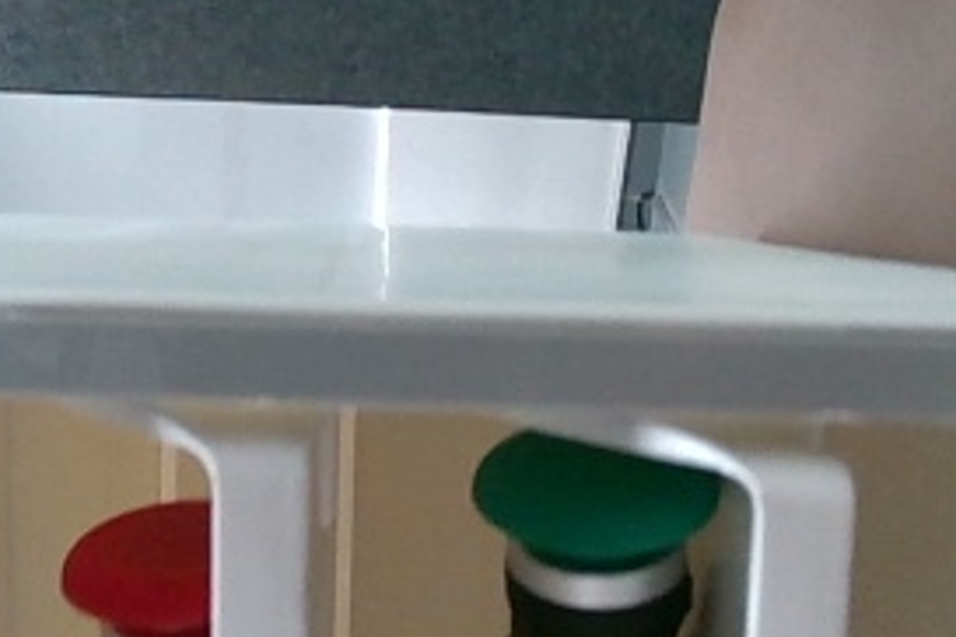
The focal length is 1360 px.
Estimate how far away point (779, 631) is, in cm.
16.8
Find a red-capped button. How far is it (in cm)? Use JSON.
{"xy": [141, 572], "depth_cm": 21.7}
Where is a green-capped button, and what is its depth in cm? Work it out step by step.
Pixel: (597, 498)
Edges: (475, 483), (693, 535)
Apparent size = sqrt((693 - 475)^2 + (535 - 483)^2) = 224 px
True size: about 3.4 cm
Distance = focal length * true size / apparent size = 1360 * 3.4 / 224 = 20.6 cm
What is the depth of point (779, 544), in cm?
16.6
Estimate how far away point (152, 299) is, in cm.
16.7
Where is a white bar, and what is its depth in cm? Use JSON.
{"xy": [264, 586], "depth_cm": 16.9}
